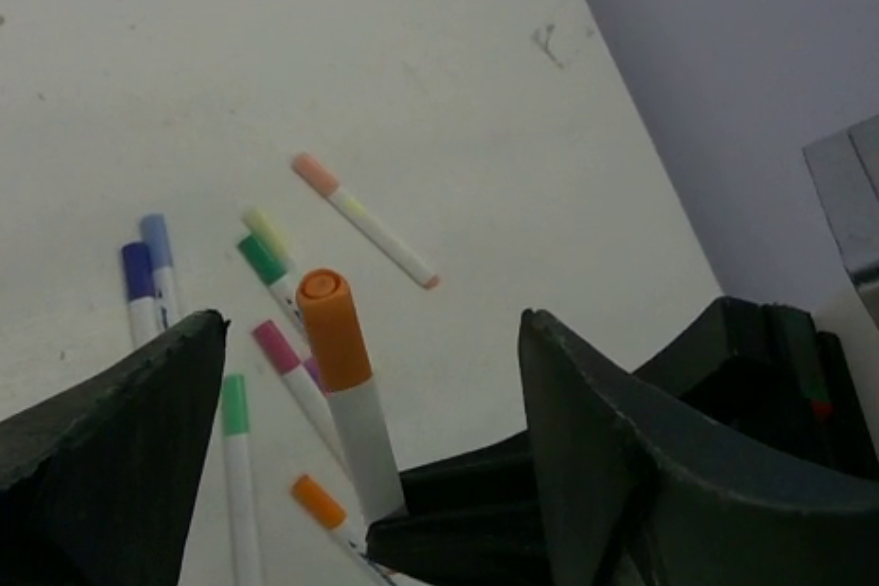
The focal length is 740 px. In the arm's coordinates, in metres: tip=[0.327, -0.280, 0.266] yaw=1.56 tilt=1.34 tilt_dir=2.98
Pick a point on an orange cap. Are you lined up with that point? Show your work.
Orange cap: pixel (326, 304)
Going straight down, the gripper lands at: (318, 357)
Offset right in the image: about -0.003 m
Offset up in the image: about 0.009 m
Image right, in the arm's axes = (cos(yaw), sin(yaw)) = (cos(1.56), sin(1.56)) = (0.011, 1.000)
Image up, in the arm's axes = (-sin(yaw), cos(yaw)) = (-1.000, 0.011)
Move = offset right * image right + offset up * image up = -0.003 * (0.011, 1.000) + 0.009 * (-1.000, 0.011) = (-0.009, -0.003) m
Goal = tip + move = (0.327, -0.280) + (-0.009, -0.003) = (0.318, -0.283) m
Distance to move = sqrt((-0.009)^2 + (-0.003)^2) = 0.009 m
Lined up (within 0.02 m)? 0.009 < 0.02, so yes
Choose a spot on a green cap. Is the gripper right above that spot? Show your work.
Green cap: pixel (251, 247)
Going straight down, the gripper lands at: (318, 357)
Offset right in the image: about 0.061 m (measured parallel to the ground, though from here the point appears left of the landing spot)
Offset up in the image: about 0.121 m
Image right, in the arm's axes = (cos(yaw), sin(yaw)) = (cos(1.56), sin(1.56)) = (0.011, 1.000)
Image up, in the arm's axes = (-sin(yaw), cos(yaw)) = (-1.000, 0.011)
Move = offset right * image right + offset up * image up = 0.061 * (0.011, 1.000) + 0.121 * (-1.000, 0.011) = (-0.120, 0.062) m
Goal = tip + move = (0.327, -0.280) + (-0.120, 0.062) = (0.207, -0.218) m
Distance to move = sqrt((-0.120)^2 + 0.062^2) = 0.135 m
Lined up (within 0.02 m)? 0.135 >= 0.02, so no
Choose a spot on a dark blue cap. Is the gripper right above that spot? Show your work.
Dark blue cap: pixel (137, 262)
Going straight down, the gripper lands at: (318, 357)
Offset right in the image: about 0.000 m
Offset up in the image: about 0.097 m
Image right, in the arm's axes = (cos(yaw), sin(yaw)) = (cos(1.56), sin(1.56)) = (0.011, 1.000)
Image up, in the arm's axes = (-sin(yaw), cos(yaw)) = (-1.000, 0.011)
Move = offset right * image right + offset up * image up = 0.000 * (0.011, 1.000) + 0.097 * (-1.000, 0.011) = (-0.097, 0.001) m
Goal = tip + move = (0.327, -0.280) + (-0.097, 0.001) = (0.230, -0.279) m
Distance to move = sqrt((-0.097)^2 + 0.001^2) = 0.097 m
Lined up (within 0.02 m)? 0.097 >= 0.02, so no
